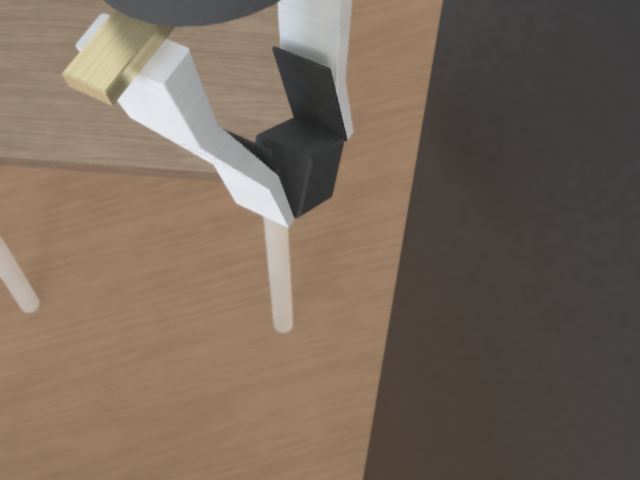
Is it the point at (x=205, y=38) or the point at (x=277, y=61) that's farther from the camera? Tell me briefly. Answer: The point at (x=205, y=38).
distance the block at (x=304, y=161) and the point at (x=433, y=390)
A rough figure will do. Tell me briefly. Answer: Roughly 0.14 meters in a straight line.
I want to know how far the block at (x=304, y=161) is from the camera. A rough figure will do. Answer in a sentence. Answer: The block at (x=304, y=161) sits about 0.34 meters away.
Estimate the camera's range to the point at (x=433, y=390). A rough figure will do. Tell me briefly. Answer: Roughly 0.43 meters.
How far away does the point at (x=300, y=205) sit from the point where this was shot? A rough figure will do. Tell me briefly. Answer: About 0.35 meters.
The point at (x=598, y=107): less than 0.09 meters from camera? True or false? Answer: False.
Is the point at (x=450, y=329) less than 0.8 meters away from where the picture was taken? True or false? Answer: True.
